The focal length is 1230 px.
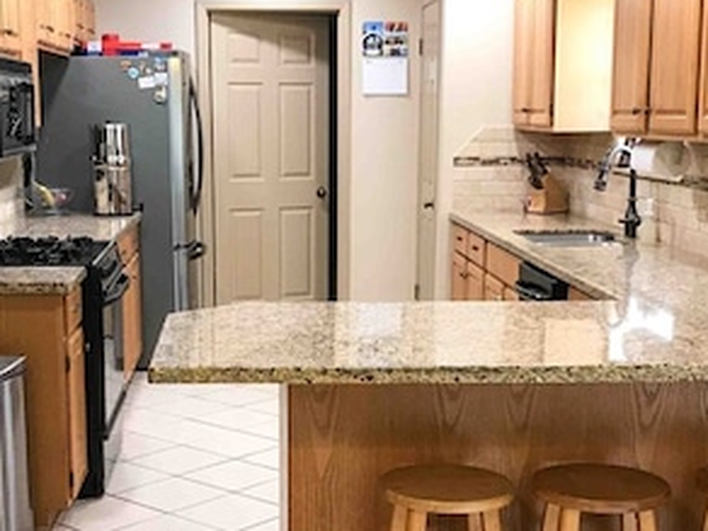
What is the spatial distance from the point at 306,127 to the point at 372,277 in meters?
1.04

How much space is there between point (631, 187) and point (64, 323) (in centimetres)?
251

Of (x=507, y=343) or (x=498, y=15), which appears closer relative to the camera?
(x=507, y=343)

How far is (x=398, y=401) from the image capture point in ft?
9.43

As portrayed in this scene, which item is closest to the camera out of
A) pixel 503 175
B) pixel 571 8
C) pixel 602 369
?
pixel 602 369

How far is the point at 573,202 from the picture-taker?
6.24 meters

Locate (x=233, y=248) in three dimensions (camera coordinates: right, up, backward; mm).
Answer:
(-734, 101, -7510)

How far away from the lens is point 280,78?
7509 mm

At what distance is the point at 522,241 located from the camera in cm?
508

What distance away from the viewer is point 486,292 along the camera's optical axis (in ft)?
17.9

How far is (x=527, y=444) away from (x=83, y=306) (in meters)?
2.05

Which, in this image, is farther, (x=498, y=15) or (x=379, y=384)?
(x=498, y=15)

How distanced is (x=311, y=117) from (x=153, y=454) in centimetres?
312

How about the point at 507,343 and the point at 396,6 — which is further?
the point at 396,6

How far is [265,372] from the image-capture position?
252 centimetres

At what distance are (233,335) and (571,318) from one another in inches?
35.4

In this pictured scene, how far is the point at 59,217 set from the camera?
6.15 meters

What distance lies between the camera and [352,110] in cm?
721

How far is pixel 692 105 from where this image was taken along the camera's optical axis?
396cm

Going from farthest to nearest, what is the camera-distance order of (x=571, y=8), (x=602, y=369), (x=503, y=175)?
(x=503, y=175) → (x=571, y=8) → (x=602, y=369)

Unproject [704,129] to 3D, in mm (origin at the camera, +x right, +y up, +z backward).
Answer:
(1073, 412, -3873)

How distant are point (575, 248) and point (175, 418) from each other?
201 centimetres

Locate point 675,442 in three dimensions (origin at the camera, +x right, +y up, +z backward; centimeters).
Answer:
(78, -43, -299)
